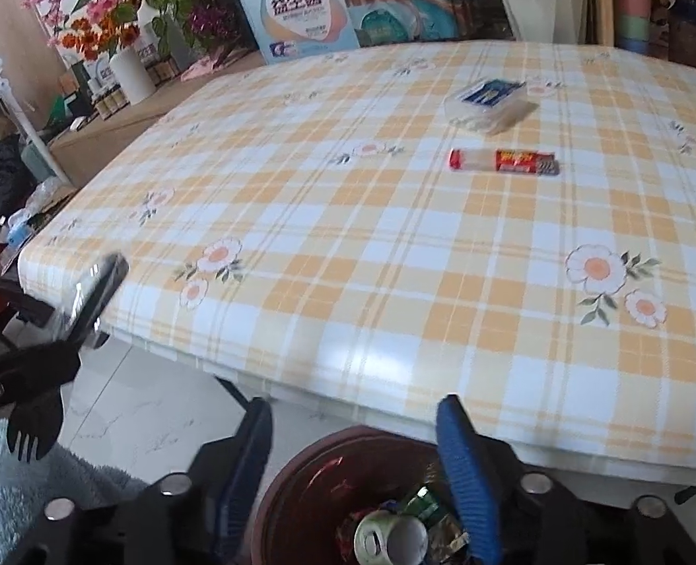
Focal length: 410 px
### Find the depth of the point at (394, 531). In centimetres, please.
43.7cm

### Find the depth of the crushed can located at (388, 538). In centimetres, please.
42.1cm

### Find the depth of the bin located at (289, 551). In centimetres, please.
40.1cm

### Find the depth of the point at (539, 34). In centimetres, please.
51.9cm

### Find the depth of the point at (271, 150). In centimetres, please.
41.6cm

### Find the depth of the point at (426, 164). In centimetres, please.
32.0cm

